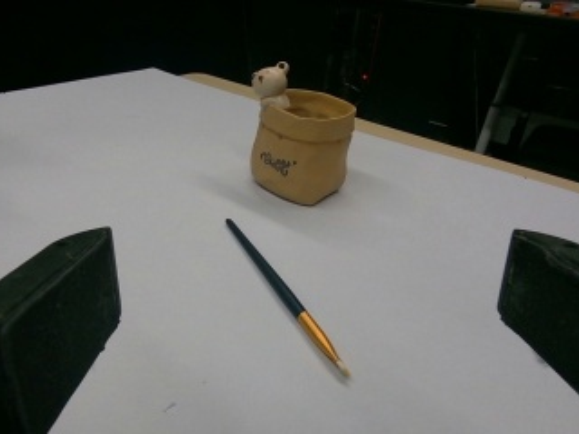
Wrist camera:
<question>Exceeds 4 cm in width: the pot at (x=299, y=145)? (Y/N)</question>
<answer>Y</answer>
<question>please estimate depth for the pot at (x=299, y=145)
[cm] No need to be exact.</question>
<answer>30 cm</answer>
